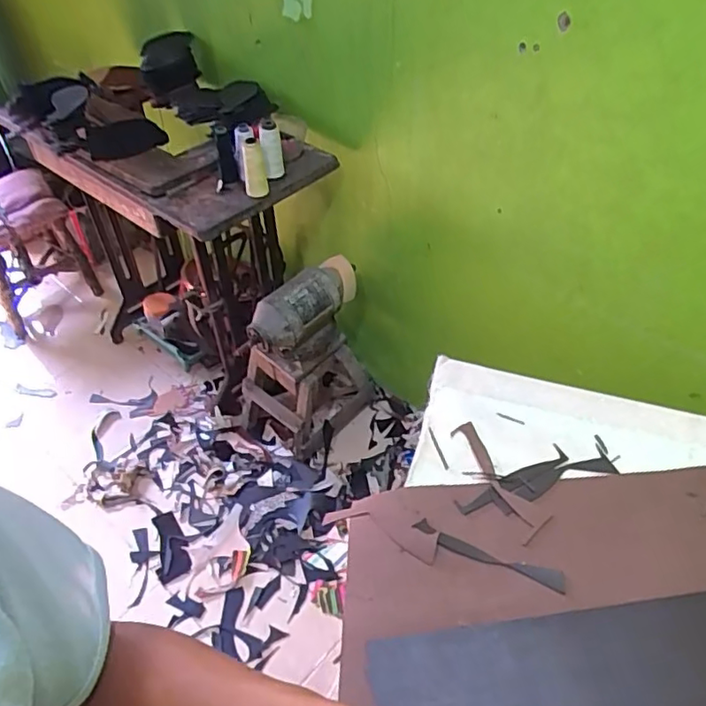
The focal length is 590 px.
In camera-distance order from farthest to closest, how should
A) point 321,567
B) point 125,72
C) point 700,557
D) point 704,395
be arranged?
point 125,72 > point 321,567 > point 704,395 > point 700,557

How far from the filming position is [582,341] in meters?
1.181

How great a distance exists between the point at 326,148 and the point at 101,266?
1.313 metres

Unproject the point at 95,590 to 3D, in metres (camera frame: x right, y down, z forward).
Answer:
(-0.164, 0.151, 0.378)

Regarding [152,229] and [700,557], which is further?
[152,229]

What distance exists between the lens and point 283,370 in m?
1.477

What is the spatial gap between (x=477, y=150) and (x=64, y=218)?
1567mm

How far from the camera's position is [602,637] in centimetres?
59.0

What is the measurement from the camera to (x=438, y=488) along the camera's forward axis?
0.716 metres

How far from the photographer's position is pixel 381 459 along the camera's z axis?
1.641 m

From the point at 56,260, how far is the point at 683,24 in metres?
2.075

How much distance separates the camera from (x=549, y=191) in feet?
3.532

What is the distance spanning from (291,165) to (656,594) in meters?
1.045

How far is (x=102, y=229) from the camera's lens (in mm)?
2024

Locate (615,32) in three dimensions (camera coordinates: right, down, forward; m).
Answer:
(0.371, -0.453, 0.837)

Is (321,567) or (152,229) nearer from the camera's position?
(152,229)

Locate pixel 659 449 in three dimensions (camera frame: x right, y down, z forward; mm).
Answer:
(389, 123, 752)

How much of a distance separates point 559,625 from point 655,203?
699 mm

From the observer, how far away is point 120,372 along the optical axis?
199.9 centimetres

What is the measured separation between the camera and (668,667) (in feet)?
1.884

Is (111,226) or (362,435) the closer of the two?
(362,435)

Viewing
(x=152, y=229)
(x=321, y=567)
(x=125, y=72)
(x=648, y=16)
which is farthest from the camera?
(x=125, y=72)

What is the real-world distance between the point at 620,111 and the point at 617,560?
0.660 meters
